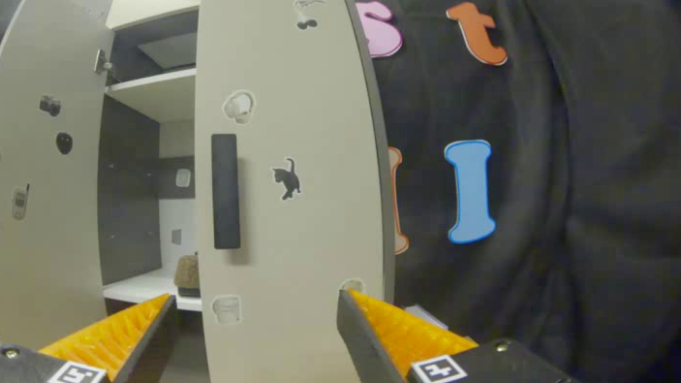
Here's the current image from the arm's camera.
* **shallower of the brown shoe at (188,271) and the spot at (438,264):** brown shoe at (188,271)
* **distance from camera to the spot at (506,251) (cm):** 83.2
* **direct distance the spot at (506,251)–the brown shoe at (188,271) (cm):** 85.1
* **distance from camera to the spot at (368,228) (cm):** 42.5
